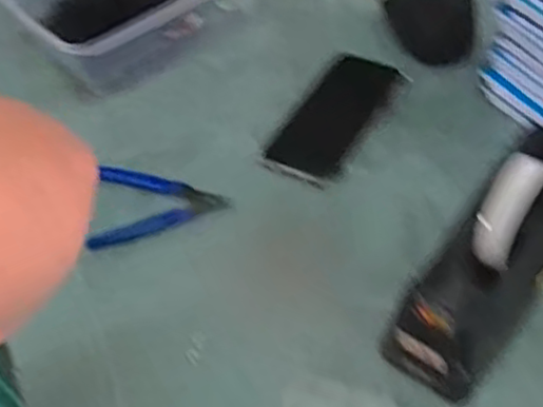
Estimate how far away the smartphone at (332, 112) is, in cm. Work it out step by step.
Edge pixels: (374, 61), (293, 176)
Physical size across the line of sight ~ 13.2 cm
Apparent size = sqrt((374 - 293)**2 + (176 - 61)**2) = 141 px
Focal length ~ 730 px
Distance = focal length * physical size / apparent size = 730 * 13.2 / 141 = 68.3 cm
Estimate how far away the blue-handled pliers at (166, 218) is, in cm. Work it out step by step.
Edge pixels: (99, 181), (228, 203)
Physical size across the line of sight ~ 11.4 cm
Apparent size = sqrt((228 - 99)**2 + (203 - 181)**2) = 131 px
Distance = focal length * physical size / apparent size = 730 * 11.4 / 131 = 63.5 cm
